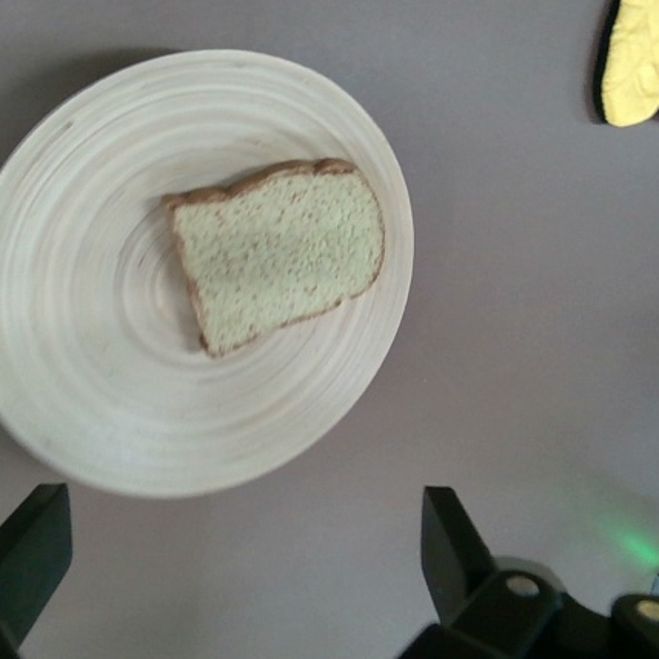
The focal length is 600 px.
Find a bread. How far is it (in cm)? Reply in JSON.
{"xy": [284, 244], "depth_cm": 40.3}
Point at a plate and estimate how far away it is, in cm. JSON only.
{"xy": [96, 373], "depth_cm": 39.4}
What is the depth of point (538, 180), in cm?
54.3
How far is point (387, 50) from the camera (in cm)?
43.0
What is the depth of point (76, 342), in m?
0.379
